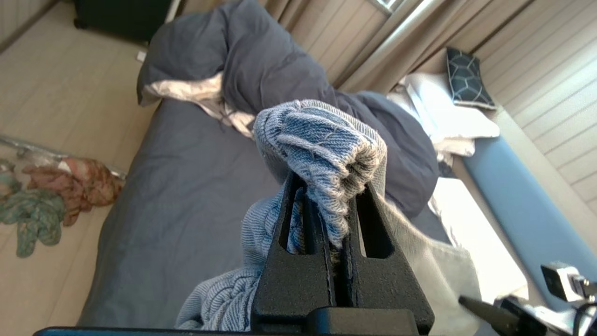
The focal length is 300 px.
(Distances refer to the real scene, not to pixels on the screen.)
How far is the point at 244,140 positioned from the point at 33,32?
1514 millimetres

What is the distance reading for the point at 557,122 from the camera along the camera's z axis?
1.712 metres

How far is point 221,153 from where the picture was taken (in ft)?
3.252

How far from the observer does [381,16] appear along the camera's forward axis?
2.005 m

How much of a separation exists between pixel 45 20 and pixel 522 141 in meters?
2.918

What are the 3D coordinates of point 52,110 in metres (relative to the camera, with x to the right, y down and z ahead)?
(-1.172, -0.285, 1.423)

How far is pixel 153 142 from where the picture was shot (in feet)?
2.994

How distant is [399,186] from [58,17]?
219.0 cm

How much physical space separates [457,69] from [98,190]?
2247mm

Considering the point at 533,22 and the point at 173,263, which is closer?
the point at 173,263

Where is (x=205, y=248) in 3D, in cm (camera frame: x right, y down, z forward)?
(-23.3, 19.4, 75.2)

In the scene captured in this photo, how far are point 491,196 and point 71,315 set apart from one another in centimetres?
214.8

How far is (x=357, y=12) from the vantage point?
1.972 metres

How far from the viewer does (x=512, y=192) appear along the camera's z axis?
5.766ft

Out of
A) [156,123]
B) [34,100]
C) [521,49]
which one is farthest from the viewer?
[521,49]

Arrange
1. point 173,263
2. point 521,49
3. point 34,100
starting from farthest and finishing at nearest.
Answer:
point 521,49 → point 34,100 → point 173,263

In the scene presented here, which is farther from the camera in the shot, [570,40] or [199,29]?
[570,40]

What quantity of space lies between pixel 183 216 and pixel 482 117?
195.5 centimetres

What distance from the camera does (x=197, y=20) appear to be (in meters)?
1.119

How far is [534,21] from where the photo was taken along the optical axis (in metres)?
1.919

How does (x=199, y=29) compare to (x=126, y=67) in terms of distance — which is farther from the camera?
(x=126, y=67)

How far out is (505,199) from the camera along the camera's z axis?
1781 mm

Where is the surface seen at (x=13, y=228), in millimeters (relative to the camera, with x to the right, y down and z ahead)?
(-1002, 204, 1052)
